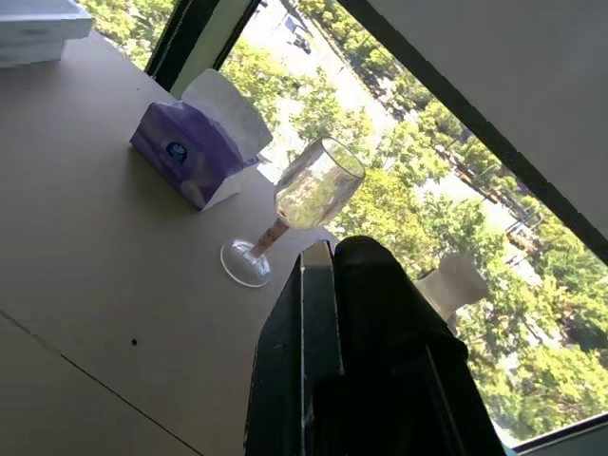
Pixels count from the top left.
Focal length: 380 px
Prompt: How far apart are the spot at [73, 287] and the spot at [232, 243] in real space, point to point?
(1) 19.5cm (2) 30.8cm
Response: (1)

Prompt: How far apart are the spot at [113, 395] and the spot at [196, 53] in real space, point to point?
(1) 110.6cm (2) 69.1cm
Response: (2)

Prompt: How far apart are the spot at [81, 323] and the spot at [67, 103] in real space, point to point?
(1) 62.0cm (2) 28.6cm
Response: (2)

